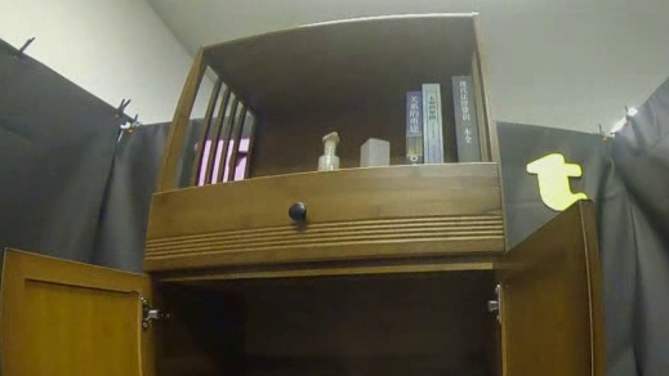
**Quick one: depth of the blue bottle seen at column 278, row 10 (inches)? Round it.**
Can't see any blue bottle

**At which pixel can you see the cabinet, and how far away, in inches?**
column 328, row 214, 23 in

**how far is it the point at column 355, row 325 to the point at column 173, row 289
In inches, please. Round it.**
15

